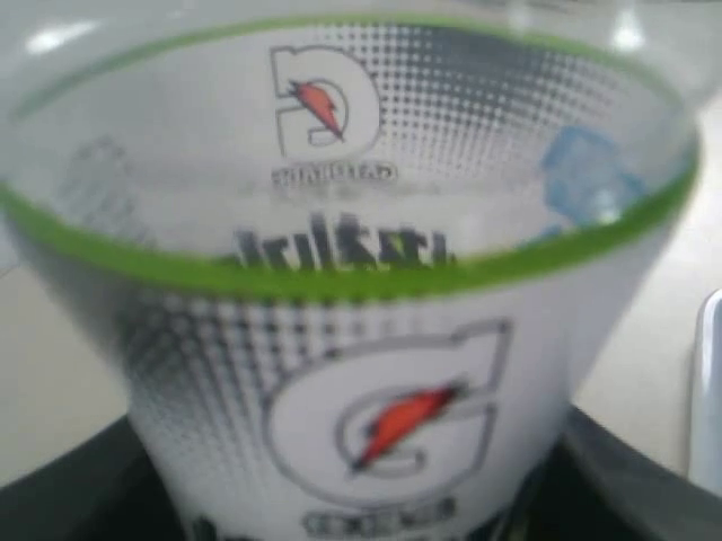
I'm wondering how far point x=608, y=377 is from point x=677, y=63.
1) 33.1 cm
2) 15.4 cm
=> 1
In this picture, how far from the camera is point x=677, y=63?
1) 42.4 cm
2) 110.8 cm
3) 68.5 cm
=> 1
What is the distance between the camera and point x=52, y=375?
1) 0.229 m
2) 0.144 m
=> 1
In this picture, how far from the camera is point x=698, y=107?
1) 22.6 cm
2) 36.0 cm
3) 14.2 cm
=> 2
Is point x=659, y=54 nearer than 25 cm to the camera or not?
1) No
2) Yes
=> 1
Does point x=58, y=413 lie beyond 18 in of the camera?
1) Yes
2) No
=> 2
